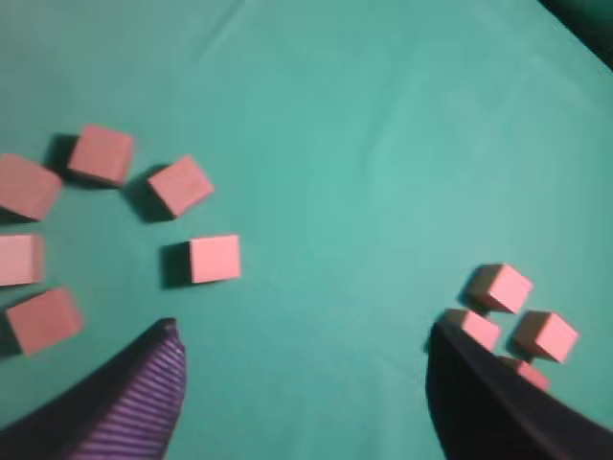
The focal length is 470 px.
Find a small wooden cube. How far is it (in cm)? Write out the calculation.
Position in the image: (22, 251)
Endpoints: (22, 235), (22, 284)
Apparent size = 284 - 235 = 49 px
Physical size ~ 2.9 cm
Distance = focal length * physical size / apparent size = 470 * 2.9 / 49 = 27.8 cm
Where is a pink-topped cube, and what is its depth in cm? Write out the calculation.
Position in the image: (101, 158)
Endpoints: (94, 180), (111, 130)
Apparent size = sqrt((111 - 94)**2 + (180 - 130)**2) = 53 px
Physical size ~ 3.3 cm
Distance = focal length * physical size / apparent size = 470 * 3.3 / 53 = 29.3 cm
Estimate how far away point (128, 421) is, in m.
0.087
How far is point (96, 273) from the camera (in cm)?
31.5
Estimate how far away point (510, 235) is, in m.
0.407
